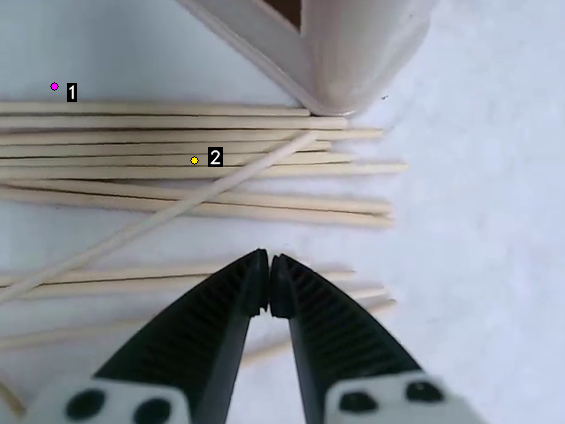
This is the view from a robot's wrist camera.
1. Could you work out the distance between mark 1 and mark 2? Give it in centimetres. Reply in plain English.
Roughly 7.8 centimeters in a straight line.
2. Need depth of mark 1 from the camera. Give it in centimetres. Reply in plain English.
It's roughly 19.9 centimeters from the lens.
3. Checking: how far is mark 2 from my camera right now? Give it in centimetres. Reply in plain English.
Looks like 19.0 centimeters.
